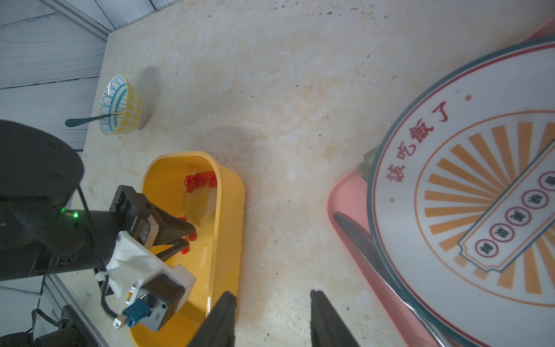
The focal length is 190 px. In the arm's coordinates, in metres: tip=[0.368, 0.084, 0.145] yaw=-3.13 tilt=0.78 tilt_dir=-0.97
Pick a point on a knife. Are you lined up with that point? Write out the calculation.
Knife: pixel (354, 234)
Spot straight below the gripper: (335, 253)
Error right in the image ≈ 0.021 m
Error up in the image ≈ 0.021 m
Image right, in the arm's axes = (cos(yaw), sin(yaw)) = (cos(-3.13), sin(-3.13)) = (-1.000, -0.012)
Image up, in the arm's axes = (-sin(yaw), cos(yaw)) = (0.012, -1.000)
Move = error right * image right + error up * image up = 0.021 * (-1.000, -0.012) + 0.021 * (0.012, -1.000) = (-0.021, -0.021) m
Target = tip + move = (0.368, 0.084) + (-0.021, -0.021) = (0.347, 0.063) m
Length of the move = sqrt((-0.021)^2 + (-0.021)^2) = 0.030 m
Lined up (within 0.02 m)? 0.030 >= 0.02, so no
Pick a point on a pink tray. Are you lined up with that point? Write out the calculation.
Pink tray: pixel (345, 192)
Spot straight below the gripper: (335, 253)
Error right in the image ≈ 0.015 m
Error up in the image ≈ 0.061 m
Image right, in the arm's axes = (cos(yaw), sin(yaw)) = (cos(-3.13), sin(-3.13)) = (-1.000, -0.012)
Image up, in the arm's axes = (-sin(yaw), cos(yaw)) = (0.012, -1.000)
Move = error right * image right + error up * image up = 0.015 * (-1.000, -0.012) + 0.061 * (0.012, -1.000) = (-0.014, -0.061) m
Target = tip + move = (0.368, 0.084) + (-0.014, -0.061) = (0.354, 0.023) m
Length of the move = sqrt((-0.014)^2 + (-0.061)^2) = 0.063 m
Lined up (within 0.02 m)? 0.063 >= 0.02, so no
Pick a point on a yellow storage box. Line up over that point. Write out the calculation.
Yellow storage box: pixel (228, 210)
Spot straight below the gripper: (335, 253)
Error right in the image ≈ -0.108 m
Error up in the image ≈ 0.042 m
Image right, in the arm's axes = (cos(yaw), sin(yaw)) = (cos(-3.13), sin(-3.13)) = (-1.000, -0.012)
Image up, in the arm's axes = (-sin(yaw), cos(yaw)) = (0.012, -1.000)
Move = error right * image right + error up * image up = -0.108 * (-1.000, -0.012) + 0.042 * (0.012, -1.000) = (0.109, -0.041) m
Target = tip + move = (0.368, 0.084) + (0.109, -0.041) = (0.477, 0.043) m
Length of the move = sqrt(0.109^2 + (-0.041)^2) = 0.116 m
Lined up before moving (within 0.02 m)? 0.116 >= 0.02, so no
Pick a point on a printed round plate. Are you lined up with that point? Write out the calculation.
Printed round plate: pixel (465, 180)
Spot straight below the gripper: (335, 253)
Error right in the image ≈ 0.108 m
Error up in the image ≈ 0.064 m
Image right, in the arm's axes = (cos(yaw), sin(yaw)) = (cos(-3.13), sin(-3.13)) = (-1.000, -0.012)
Image up, in the arm's axes = (-sin(yaw), cos(yaw)) = (0.012, -1.000)
Move = error right * image right + error up * image up = 0.108 * (-1.000, -0.012) + 0.064 * (0.012, -1.000) = (-0.107, -0.065) m
Target = tip + move = (0.368, 0.084) + (-0.107, -0.065) = (0.261, 0.019) m
Length of the move = sqrt((-0.107)^2 + (-0.065)^2) = 0.125 m
Lined up (within 0.02 m)? 0.125 >= 0.02, so no
